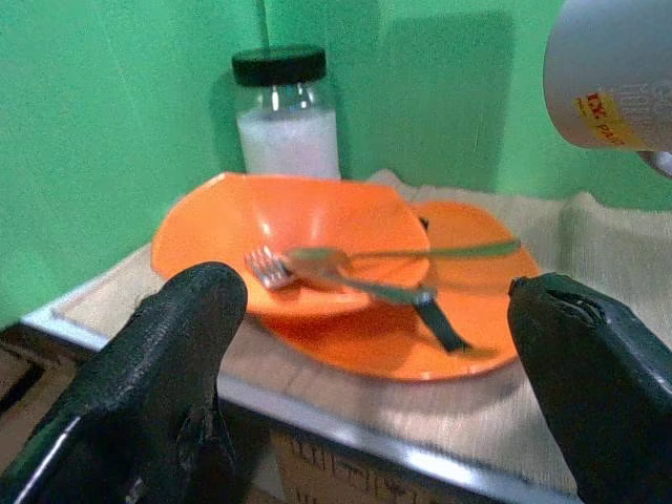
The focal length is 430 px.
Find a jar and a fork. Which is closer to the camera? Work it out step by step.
Jar: pixel (286, 114), depth ≈ 41.7 cm
Fork: pixel (276, 272), depth ≈ 32.4 cm
Comparison: 32.4 < 41.7
Answer: fork
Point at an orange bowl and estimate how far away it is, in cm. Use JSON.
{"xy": [236, 214], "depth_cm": 34.1}
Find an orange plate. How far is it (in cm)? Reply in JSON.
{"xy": [383, 341], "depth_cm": 27.1}
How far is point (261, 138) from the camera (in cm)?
42.6
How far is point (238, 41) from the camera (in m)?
0.459
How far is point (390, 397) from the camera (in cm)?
24.5
